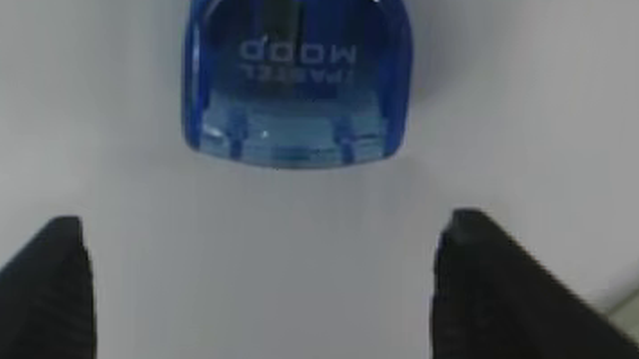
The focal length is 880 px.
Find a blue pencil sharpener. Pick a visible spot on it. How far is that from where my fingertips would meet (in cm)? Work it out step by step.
Where the fingertips would meet: at (259, 239), depth ≈ 12.1 cm
Blue pencil sharpener: at (300, 54), depth ≈ 13.4 cm
Ahead = object depth - fingertip depth = 13.4 - 12.1 = 1.3 cm
Right of the fingertips ≈ 0.6 cm
Down from the fingertips ≈ -2.5 cm
Distance = sqrt(ahead^2 + right^2 + down^2) = sqrt(1.3^2 + 0.6^2 + (-2.5)^2) = 2.9 cm
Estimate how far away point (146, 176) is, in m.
0.162
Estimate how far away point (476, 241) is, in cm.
10.6
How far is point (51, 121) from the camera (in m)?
0.159
